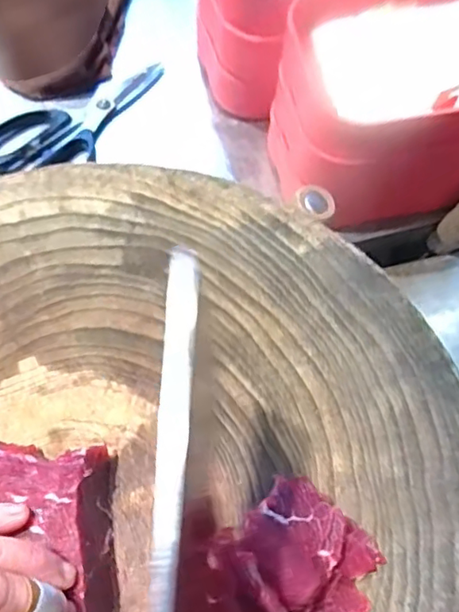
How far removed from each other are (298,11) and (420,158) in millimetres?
135

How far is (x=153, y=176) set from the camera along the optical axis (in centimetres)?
36.1

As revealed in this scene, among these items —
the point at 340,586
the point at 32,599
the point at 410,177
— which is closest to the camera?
the point at 32,599

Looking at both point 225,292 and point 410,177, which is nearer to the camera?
point 225,292

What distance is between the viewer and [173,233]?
34.7cm

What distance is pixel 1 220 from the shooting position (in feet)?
1.110

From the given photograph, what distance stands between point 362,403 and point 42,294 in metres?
0.190

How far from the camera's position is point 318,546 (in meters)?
0.250

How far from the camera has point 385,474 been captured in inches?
11.55

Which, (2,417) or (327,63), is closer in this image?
(2,417)

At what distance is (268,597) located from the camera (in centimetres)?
20.7

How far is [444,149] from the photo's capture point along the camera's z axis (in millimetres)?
450

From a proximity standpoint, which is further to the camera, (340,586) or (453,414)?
(453,414)

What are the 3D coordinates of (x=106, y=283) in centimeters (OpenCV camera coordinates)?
(-7.2, -1.0, 32.9)

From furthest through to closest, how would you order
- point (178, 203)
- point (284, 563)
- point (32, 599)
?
point (178, 203) > point (284, 563) > point (32, 599)

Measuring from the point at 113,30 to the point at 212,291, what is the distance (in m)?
0.345

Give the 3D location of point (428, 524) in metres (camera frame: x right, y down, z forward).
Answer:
(0.104, 0.115, 0.283)

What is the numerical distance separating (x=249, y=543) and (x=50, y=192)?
23.8 cm

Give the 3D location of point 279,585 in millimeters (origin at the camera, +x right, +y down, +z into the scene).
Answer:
(23, 123, 227)

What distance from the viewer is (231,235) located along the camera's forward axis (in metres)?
0.352

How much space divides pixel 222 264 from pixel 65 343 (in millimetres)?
103

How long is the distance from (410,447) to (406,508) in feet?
0.109

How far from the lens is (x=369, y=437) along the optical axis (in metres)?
0.302
